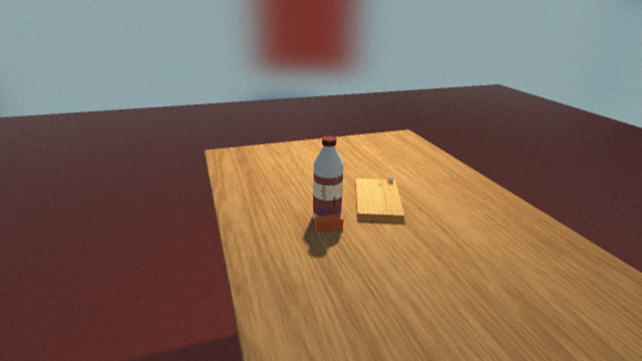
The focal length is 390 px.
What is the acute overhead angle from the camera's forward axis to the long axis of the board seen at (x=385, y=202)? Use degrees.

3 degrees

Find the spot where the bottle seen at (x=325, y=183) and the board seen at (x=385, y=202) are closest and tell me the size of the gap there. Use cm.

4 centimeters

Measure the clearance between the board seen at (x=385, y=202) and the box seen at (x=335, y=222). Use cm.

4 centimeters

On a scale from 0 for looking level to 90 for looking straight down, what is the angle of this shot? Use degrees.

26 degrees

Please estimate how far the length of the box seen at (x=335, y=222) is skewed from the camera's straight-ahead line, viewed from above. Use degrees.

76 degrees

